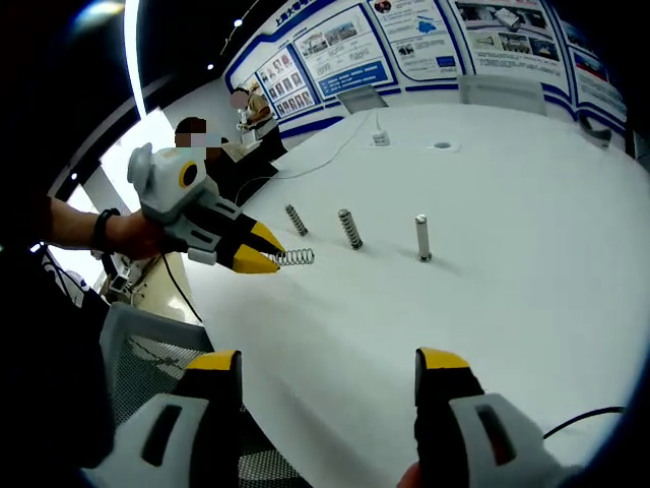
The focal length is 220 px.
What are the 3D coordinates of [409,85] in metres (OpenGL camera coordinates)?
(0.817, 1.680, -1.573)

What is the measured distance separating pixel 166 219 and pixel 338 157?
1.663 feet

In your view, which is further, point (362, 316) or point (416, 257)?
point (416, 257)

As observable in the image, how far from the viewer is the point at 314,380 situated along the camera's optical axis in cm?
17.9

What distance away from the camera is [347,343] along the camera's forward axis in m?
0.20

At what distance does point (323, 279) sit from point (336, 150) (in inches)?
19.57

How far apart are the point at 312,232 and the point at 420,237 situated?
0.632 ft

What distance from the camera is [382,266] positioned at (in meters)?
0.25

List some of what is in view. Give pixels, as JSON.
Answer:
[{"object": "counter", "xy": [528, 193]}]

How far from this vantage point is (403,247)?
0.25 meters

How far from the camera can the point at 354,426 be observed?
0.13 m

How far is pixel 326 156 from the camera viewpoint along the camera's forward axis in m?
0.62

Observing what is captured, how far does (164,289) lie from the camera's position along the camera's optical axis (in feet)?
7.54

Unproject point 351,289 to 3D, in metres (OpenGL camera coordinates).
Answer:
(0.026, -0.043, -0.242)

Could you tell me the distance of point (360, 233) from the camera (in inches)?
11.99

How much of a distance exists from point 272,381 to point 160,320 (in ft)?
0.67

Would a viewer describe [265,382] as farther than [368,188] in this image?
No

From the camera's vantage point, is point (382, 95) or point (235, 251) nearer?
point (235, 251)
